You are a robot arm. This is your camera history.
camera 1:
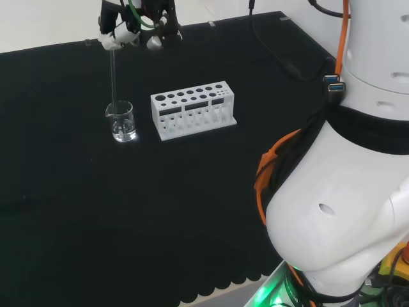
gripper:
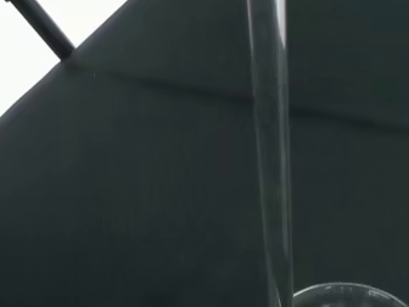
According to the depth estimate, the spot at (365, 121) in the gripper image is 55.4 cm from the camera.
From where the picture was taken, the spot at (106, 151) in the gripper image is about 56.8 cm away.
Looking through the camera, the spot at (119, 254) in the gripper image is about 48.2 cm away.
